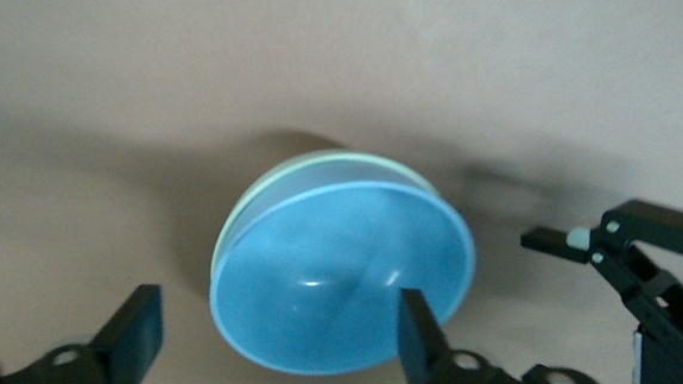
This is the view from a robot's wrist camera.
Estimate the distance between the fingertips and the green bowl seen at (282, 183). In centimeters, please. A rough figure will do. Say it as you would aloud. six centimetres
